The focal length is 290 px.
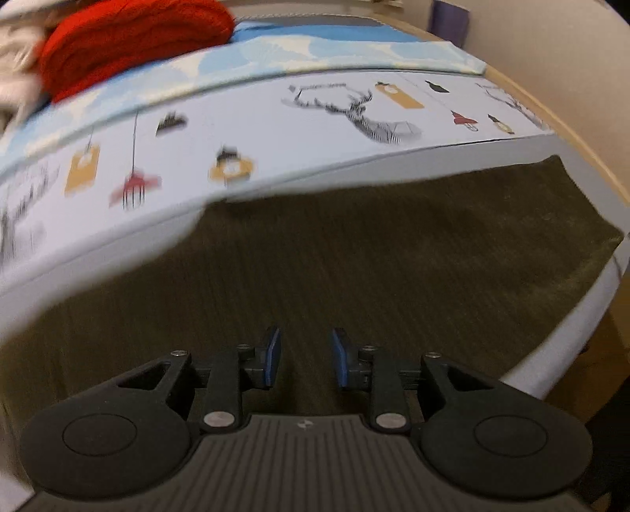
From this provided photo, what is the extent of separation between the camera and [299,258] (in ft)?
0.827

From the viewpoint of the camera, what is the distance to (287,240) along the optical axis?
26.1 centimetres

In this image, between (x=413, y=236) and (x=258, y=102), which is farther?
(x=258, y=102)

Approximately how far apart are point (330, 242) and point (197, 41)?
0.773m

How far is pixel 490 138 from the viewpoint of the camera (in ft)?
1.563

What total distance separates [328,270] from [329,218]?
5.5cm

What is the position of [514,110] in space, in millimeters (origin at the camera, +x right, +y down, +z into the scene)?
(618, -456, 621)

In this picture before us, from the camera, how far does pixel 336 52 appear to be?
66.6 centimetres

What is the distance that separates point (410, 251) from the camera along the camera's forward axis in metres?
0.255

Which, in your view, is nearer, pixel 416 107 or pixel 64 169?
pixel 64 169

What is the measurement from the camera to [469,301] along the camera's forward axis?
0.788 feet

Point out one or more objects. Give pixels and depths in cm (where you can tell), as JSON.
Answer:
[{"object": "red knit garment", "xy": [130, 39]}, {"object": "printed duvet", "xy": [275, 130], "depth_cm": 41.3}]

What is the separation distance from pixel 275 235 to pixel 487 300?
21.3 centimetres

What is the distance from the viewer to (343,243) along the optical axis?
257 mm

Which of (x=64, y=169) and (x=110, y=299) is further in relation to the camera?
(x=64, y=169)

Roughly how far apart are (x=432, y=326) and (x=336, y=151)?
0.272 meters

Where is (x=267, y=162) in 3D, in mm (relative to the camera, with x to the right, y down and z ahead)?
(-52, -132, 367)

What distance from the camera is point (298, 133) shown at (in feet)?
1.349
